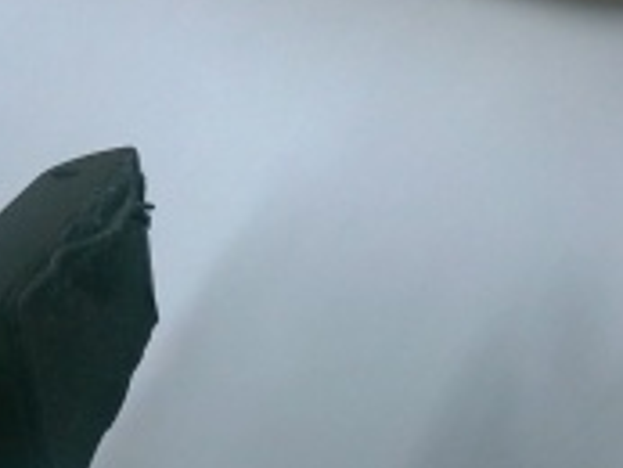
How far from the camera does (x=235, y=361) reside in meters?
0.16

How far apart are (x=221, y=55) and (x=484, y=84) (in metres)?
0.07

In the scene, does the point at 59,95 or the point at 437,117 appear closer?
the point at 437,117

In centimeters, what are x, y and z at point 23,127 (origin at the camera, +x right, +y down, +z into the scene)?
(-7.6, -2.8, 21.1)

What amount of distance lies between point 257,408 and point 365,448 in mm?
23

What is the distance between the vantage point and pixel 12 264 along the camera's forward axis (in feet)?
0.26

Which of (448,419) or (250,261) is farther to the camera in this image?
(250,261)

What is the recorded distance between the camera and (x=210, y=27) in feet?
0.71

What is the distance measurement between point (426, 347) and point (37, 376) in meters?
0.09

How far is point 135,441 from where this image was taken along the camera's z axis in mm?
156

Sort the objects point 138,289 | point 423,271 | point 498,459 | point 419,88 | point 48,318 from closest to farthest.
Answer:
point 48,318, point 138,289, point 498,459, point 423,271, point 419,88

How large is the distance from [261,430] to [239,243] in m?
0.04

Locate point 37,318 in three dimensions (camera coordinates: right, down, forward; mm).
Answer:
(-27, 8, 78)

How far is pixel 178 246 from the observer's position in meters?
0.18

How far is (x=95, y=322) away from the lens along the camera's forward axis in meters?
0.09

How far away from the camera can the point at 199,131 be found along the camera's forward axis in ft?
0.64

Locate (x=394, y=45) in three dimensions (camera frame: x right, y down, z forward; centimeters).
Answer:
(2.1, -4.8, 19.7)

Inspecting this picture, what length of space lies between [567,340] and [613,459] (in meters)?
0.02

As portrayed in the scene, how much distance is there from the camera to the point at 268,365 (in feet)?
0.52

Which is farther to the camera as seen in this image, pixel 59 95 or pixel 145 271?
pixel 59 95

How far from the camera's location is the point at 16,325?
0.246 ft

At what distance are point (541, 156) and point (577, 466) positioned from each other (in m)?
0.07

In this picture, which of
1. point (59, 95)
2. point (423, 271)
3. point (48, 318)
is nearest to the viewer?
point (48, 318)
